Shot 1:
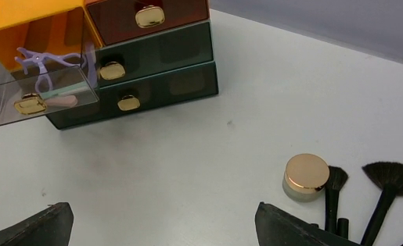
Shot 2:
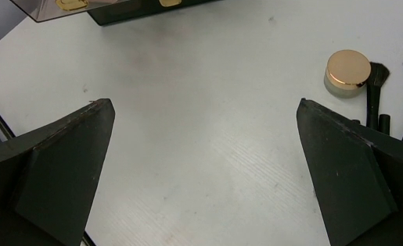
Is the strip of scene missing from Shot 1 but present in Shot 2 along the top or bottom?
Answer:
bottom
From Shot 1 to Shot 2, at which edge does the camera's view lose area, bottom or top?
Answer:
top
